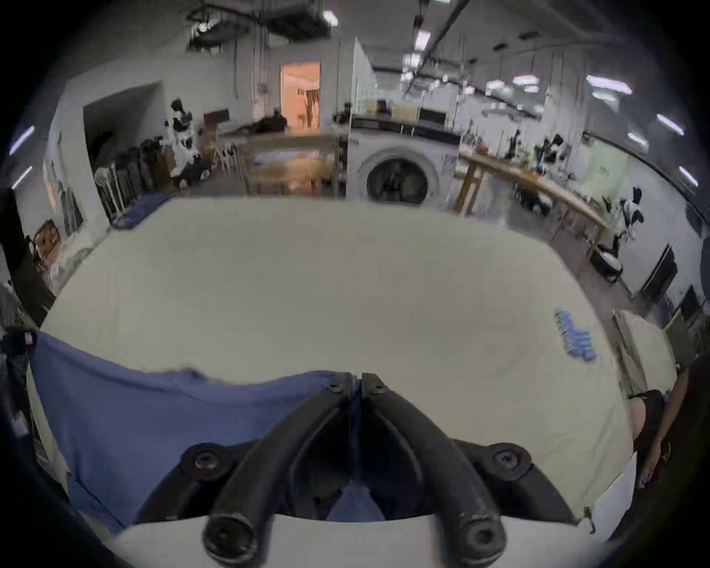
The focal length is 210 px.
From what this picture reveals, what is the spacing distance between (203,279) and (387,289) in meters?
0.378

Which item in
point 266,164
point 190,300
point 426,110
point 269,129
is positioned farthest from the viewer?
point 426,110

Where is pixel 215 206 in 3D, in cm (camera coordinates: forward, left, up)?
(63.1, 51.2, 28.7)

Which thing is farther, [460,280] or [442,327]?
[460,280]

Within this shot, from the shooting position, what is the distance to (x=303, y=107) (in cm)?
431.9

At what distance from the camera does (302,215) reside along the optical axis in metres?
0.579

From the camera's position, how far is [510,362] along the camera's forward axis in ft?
0.920

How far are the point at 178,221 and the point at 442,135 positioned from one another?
1228 millimetres

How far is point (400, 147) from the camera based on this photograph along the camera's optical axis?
91.2 centimetres

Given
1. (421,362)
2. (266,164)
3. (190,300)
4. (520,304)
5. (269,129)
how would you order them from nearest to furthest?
1. (421,362)
2. (190,300)
3. (520,304)
4. (269,129)
5. (266,164)

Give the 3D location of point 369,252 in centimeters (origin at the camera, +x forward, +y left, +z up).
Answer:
(46.1, -3.3, 7.0)

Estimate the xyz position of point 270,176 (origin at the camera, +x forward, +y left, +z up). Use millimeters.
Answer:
(1283, 592, 755)

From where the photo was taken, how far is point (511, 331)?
32.6 centimetres

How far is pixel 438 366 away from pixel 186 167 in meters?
3.978

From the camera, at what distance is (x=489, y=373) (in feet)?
0.885

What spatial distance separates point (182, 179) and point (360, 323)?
3868mm

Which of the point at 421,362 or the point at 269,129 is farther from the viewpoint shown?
the point at 269,129

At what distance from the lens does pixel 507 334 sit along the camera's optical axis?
32.3 cm

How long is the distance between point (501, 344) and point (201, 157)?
417.6 cm

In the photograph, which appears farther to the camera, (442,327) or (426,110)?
(426,110)

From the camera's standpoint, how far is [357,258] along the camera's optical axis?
1.453 ft

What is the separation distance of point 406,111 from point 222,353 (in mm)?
7718

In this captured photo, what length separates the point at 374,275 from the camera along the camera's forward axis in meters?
0.408
